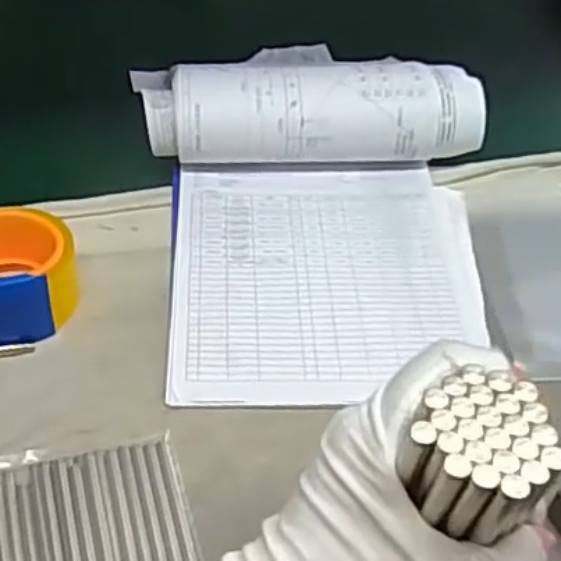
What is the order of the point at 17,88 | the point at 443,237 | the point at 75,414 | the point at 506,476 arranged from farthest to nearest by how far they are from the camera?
the point at 17,88
the point at 443,237
the point at 75,414
the point at 506,476

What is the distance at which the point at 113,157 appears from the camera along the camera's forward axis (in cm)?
120.0

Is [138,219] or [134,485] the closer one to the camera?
[134,485]

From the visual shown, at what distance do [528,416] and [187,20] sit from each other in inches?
41.79

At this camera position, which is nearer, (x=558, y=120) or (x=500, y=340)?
(x=500, y=340)

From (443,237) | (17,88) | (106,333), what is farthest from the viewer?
(17,88)

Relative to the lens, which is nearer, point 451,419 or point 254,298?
point 451,419

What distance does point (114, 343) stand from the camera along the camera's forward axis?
553 mm

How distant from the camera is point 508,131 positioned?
3.364 feet

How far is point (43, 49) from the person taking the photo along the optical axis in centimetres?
112.9

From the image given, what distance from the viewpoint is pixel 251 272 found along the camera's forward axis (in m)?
0.603

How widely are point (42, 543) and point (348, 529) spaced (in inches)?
9.80

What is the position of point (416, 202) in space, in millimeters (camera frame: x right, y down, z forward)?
(111, -63, 669)

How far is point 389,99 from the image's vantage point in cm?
66.7

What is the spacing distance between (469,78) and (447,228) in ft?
0.458

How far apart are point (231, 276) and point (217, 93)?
0.531 ft

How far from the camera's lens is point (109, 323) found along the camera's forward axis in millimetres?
567

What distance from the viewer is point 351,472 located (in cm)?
25.7

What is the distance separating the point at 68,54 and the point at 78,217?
22.93 inches

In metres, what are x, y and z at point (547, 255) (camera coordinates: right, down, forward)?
(0.208, -0.019, 0.646)

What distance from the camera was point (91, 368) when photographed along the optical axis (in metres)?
0.535

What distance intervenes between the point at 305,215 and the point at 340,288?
3.41 inches

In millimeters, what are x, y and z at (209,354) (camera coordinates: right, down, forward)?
(-49, 50, 546)
